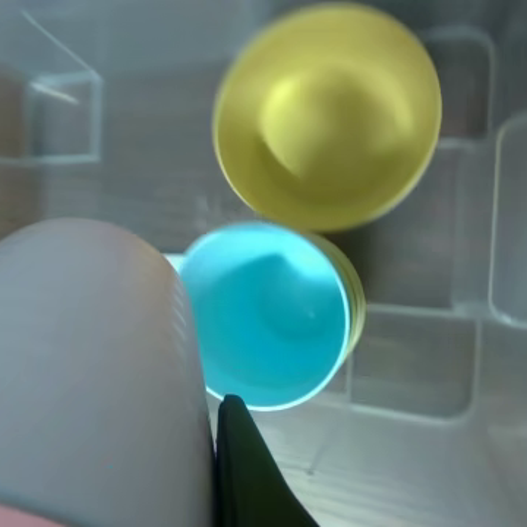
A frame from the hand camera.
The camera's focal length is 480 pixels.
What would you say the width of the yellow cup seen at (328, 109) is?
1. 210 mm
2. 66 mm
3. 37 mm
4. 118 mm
4
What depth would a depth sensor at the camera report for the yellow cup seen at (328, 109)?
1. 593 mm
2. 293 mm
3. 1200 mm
2
